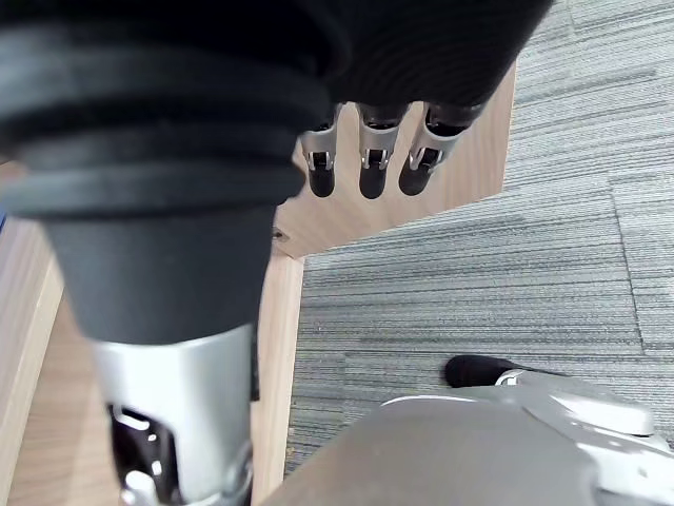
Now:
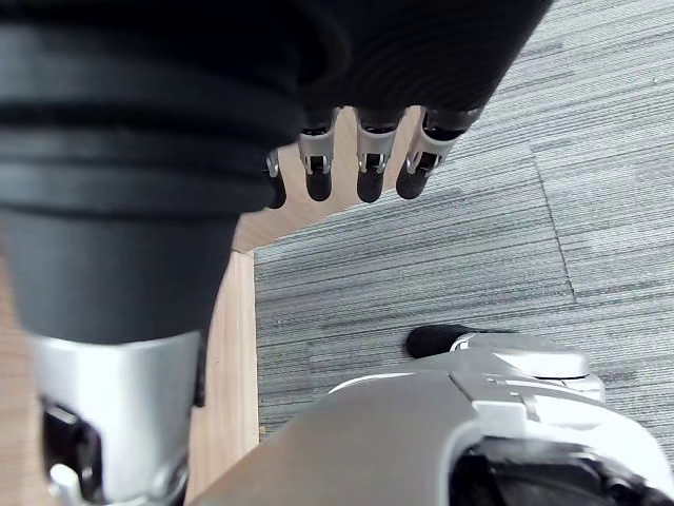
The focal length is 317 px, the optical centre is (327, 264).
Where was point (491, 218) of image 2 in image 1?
[554, 250]
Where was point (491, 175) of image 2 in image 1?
[559, 204]
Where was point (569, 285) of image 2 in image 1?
[638, 333]
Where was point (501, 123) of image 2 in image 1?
[577, 151]
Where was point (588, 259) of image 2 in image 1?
[663, 308]
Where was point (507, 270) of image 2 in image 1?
[566, 308]
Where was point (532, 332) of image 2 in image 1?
[588, 380]
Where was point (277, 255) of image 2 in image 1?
[326, 264]
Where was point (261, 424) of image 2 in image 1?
[291, 425]
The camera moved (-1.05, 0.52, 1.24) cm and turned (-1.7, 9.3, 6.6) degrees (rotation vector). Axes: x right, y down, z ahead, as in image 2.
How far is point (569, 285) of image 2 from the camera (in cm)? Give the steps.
Match in image 1: (638, 333)
Lens distortion: too large to triangulate
Depth ≈ 53.7 cm
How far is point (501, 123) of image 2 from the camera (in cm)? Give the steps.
Match in image 1: (577, 151)
Lens distortion: small
Corrected for the turn = (577, 151) rotated by (1.7, -9.3, -6.6) degrees = (492, 129)
Disparity in x = 492 - 501 = -9 px, too small to triangulate
Depth ≈ 64.7 cm
